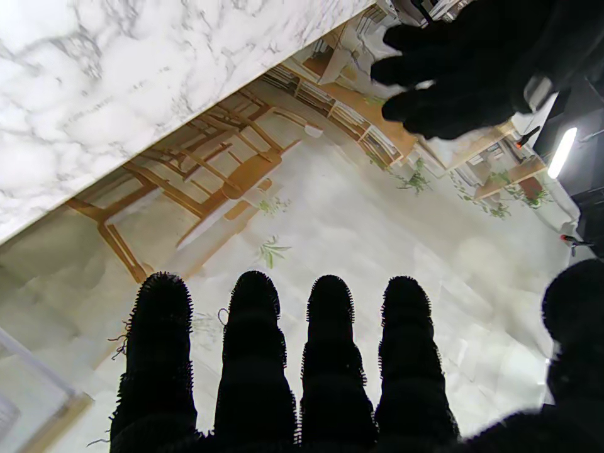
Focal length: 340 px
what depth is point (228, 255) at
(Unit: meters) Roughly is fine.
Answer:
Roughly 0.70 meters.
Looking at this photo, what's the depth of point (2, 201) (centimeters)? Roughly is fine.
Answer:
Roughly 33 centimeters.
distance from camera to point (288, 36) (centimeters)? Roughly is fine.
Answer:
Roughly 56 centimeters.
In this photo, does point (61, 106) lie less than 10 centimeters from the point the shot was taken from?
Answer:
No.
